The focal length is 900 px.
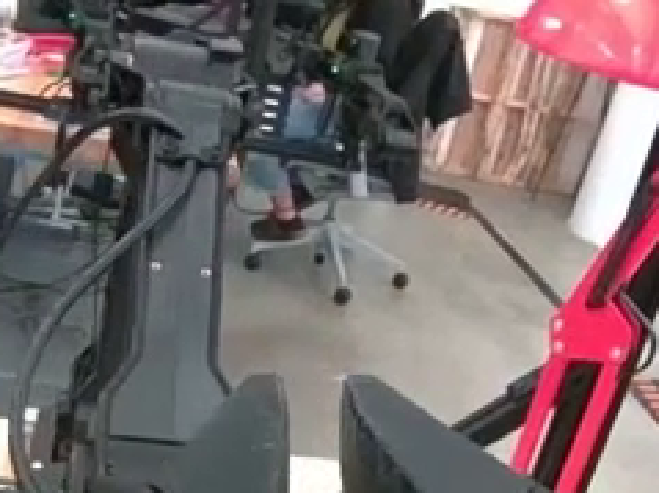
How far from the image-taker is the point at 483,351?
3002 millimetres

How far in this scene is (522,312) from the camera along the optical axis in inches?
133.49

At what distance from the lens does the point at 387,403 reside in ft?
0.318

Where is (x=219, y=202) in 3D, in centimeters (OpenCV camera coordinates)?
(-5.6, -2.2, 44.1)

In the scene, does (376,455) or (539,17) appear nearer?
(376,455)

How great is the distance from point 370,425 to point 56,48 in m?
2.309

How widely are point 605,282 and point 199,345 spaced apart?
0.917 ft

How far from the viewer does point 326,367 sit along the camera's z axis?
8.707ft

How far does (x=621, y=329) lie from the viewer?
1.859 ft

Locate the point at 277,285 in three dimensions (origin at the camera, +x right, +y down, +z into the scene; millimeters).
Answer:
(-192, 136, 3139)

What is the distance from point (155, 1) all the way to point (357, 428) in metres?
2.937

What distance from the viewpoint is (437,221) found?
418.2 cm

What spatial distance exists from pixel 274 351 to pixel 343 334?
0.289 meters

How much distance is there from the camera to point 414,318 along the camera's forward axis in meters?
3.120

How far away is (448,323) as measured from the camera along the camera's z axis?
3156mm

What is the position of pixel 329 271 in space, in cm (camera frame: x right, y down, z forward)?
(-1.0, 9.3, 332.8)

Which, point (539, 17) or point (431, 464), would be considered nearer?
point (431, 464)

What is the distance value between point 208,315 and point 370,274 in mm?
3017

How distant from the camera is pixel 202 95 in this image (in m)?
0.459

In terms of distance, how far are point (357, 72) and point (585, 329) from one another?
1.474 metres
